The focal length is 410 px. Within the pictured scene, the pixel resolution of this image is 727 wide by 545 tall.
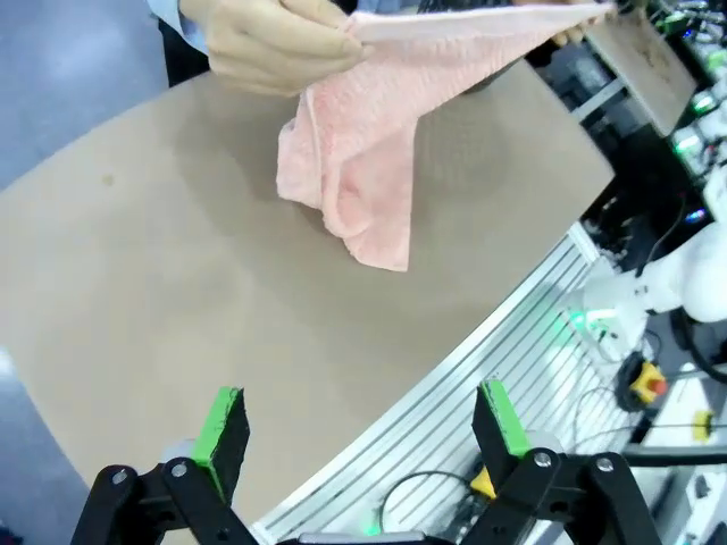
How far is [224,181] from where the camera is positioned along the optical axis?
0.557m

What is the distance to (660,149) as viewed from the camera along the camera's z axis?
139.8cm

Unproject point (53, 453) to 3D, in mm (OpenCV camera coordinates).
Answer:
(-1079, 611, 1058)

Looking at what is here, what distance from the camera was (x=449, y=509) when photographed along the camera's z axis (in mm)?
679

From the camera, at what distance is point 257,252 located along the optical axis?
54.6cm

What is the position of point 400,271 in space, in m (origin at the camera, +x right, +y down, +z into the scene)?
(0.057, -0.011, 0.606)

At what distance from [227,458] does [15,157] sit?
1.854m

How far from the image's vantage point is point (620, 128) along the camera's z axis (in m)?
1.605

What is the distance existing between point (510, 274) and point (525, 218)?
0.124 metres

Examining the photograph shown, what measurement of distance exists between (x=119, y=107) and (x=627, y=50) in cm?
230.0

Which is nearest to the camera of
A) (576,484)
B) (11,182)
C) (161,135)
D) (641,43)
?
(576,484)

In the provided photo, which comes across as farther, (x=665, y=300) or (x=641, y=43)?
(x=641, y=43)

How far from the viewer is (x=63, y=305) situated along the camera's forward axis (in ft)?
1.452

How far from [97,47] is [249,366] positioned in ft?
6.184

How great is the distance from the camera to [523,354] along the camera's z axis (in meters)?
0.810

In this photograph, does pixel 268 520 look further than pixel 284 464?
Yes

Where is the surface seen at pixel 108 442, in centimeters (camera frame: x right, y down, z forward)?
(-31.9, 20.6, 42.2)

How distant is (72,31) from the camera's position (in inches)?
55.44

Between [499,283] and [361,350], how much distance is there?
26.5 centimetres

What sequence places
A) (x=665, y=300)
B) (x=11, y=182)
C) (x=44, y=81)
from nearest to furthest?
(x=665, y=300) → (x=11, y=182) → (x=44, y=81)

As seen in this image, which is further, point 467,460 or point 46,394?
point 467,460

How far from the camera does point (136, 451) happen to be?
1.415 feet

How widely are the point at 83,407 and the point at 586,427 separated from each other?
3.221 feet
